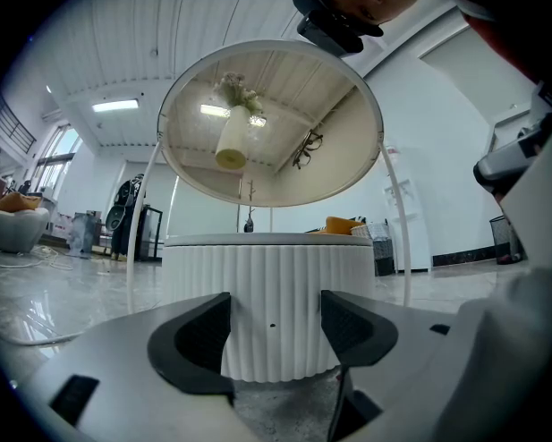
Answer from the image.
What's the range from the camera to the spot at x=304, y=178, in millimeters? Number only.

419

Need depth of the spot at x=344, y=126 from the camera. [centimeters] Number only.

22.8

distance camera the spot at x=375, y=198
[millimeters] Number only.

1346

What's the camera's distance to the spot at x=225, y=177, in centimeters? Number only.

40.1

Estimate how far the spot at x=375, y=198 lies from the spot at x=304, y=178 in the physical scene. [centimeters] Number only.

141.3

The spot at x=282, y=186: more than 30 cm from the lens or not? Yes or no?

Yes.

